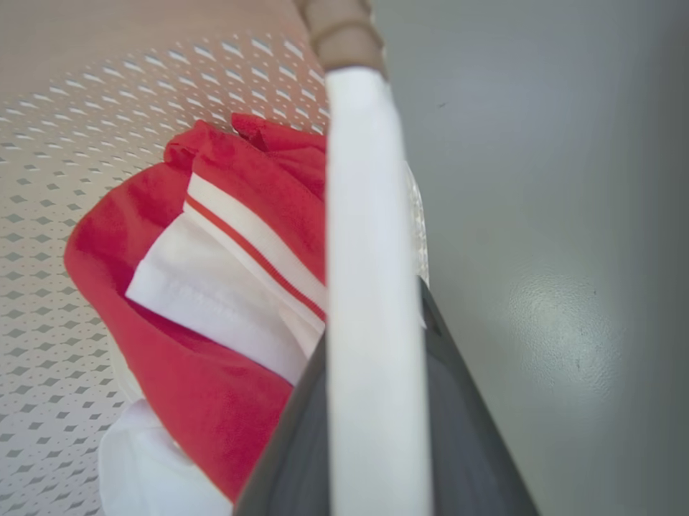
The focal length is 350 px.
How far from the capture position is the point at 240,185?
6.03 inches

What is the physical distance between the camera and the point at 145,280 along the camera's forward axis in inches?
5.88

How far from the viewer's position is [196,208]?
154mm

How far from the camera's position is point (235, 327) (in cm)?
14.7

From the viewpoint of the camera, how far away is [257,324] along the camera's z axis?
0.15 metres

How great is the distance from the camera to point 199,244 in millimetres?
153

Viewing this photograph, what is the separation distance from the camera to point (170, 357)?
13.9 centimetres

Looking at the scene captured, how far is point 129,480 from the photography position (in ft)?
0.54
